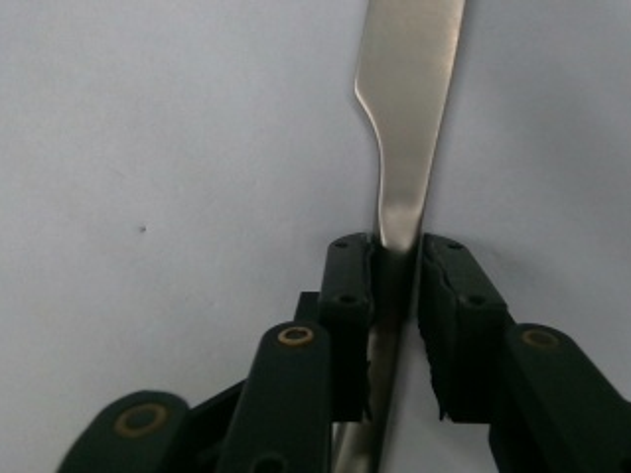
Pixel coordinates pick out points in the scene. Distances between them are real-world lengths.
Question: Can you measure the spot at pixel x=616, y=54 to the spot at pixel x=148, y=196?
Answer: Between the spot at pixel x=616, y=54 and the spot at pixel x=148, y=196, the distance is 0.11 m.

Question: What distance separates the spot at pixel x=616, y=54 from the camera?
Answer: From the lens, the spot at pixel x=616, y=54 is about 0.08 m away.

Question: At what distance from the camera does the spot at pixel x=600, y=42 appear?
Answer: From the viewpoint of this photo, the spot at pixel x=600, y=42 is 0.08 m away.

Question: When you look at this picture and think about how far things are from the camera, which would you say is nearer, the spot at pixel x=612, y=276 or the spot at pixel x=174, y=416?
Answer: Weighing the spot at pixel x=612, y=276 against the spot at pixel x=174, y=416 for camera distance, the nearer is the spot at pixel x=174, y=416.

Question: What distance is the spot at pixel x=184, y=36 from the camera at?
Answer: The photo places the spot at pixel x=184, y=36 at a depth of 0.10 m.

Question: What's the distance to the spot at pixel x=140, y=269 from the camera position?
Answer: Along the camera's viewing axis, the spot at pixel x=140, y=269 is 0.11 m out.

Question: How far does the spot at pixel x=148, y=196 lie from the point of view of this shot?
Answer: The photo places the spot at pixel x=148, y=196 at a depth of 0.10 m.

